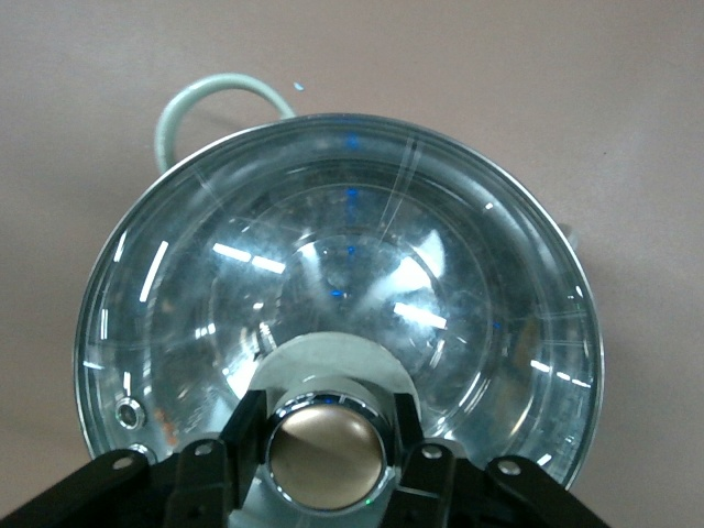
(1) Say which is nearer to the lens: the surface at (105,354) or the surface at (408,395). Return JSON.
Solution: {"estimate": "surface at (408,395)"}
(2) Distance of the surface at (297,202) from the lens (mm)? Return JSON.
Solution: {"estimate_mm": 202}
(3) Say the depth of the surface at (332,344). (in mm) Return JSON.
Solution: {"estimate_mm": 157}
